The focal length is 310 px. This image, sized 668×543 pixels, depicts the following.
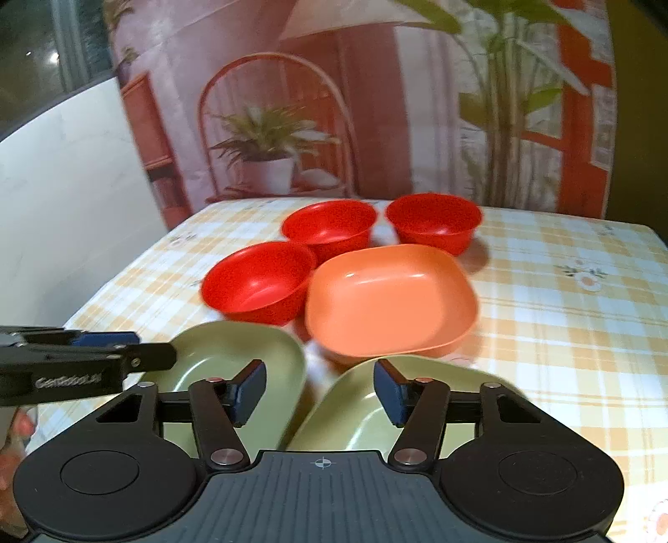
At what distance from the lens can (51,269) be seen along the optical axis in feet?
2.736

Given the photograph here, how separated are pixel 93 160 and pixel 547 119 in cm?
130.9

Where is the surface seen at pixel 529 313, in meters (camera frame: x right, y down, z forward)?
(0.204, 0.022, 0.253)

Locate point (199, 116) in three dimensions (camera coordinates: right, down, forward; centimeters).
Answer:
(-30.7, -45.0, 67.0)

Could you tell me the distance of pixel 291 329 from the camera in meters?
0.303

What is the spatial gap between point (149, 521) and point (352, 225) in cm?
40.2

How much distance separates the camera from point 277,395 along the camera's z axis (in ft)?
0.788

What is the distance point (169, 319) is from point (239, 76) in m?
0.549

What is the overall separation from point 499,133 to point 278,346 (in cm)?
49.7

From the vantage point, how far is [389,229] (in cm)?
42.9

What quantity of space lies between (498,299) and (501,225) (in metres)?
0.172

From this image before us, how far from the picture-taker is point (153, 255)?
20.57 inches

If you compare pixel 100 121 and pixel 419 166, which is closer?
pixel 419 166

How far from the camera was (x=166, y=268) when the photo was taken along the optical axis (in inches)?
18.43

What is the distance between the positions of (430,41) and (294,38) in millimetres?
260

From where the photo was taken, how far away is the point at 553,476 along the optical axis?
40 mm

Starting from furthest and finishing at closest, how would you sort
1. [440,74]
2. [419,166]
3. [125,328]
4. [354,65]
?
[419,166] > [354,65] > [440,74] > [125,328]

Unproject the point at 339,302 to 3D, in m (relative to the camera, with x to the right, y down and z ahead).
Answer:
(0.020, 0.011, 0.309)

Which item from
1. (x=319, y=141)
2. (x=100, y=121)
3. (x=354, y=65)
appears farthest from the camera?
(x=100, y=121)

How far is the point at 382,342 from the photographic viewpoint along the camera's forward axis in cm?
26.7

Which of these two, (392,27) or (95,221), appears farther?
(95,221)

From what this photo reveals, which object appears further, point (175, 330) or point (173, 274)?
point (173, 274)

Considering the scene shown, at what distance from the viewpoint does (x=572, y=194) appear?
401mm
